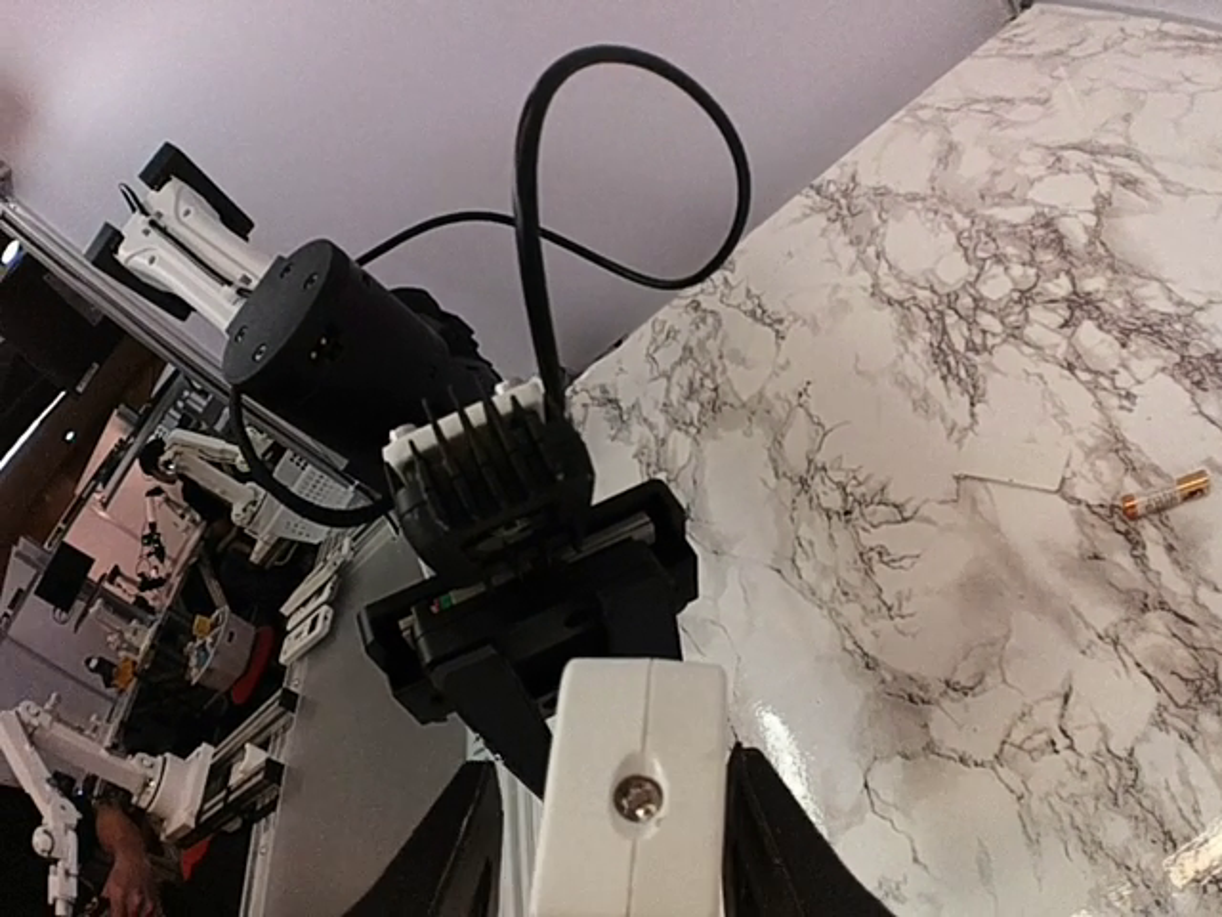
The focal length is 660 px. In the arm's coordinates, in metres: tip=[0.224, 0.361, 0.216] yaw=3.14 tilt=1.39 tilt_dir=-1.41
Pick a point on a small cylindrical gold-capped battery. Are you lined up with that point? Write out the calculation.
Small cylindrical gold-capped battery: at (1148, 497)
Going straight down, the gripper lands at: (955, 885)
Error right in the image: about 0.141 m
Error up in the image: about 0.112 m
Image right, in the arm's axes = (cos(yaw), sin(yaw)) = (cos(3.14), sin(3.14)) = (-1.000, 0.002)
Image up, in the arm's axes = (-sin(yaw), cos(yaw)) = (-0.002, -1.000)
Move = error right * image right + error up * image up = 0.141 * (-1.000, 0.002) + 0.112 * (-0.002, -1.000) = (-0.141, -0.112) m
Goal = tip + move = (0.224, 0.361) + (-0.141, -0.112) = (0.083, 0.249) m
Length of the move = sqrt((-0.141)^2 + (-0.112)^2) = 0.180 m
Lined up (within 0.02 m)? 0.180 >= 0.02, so no
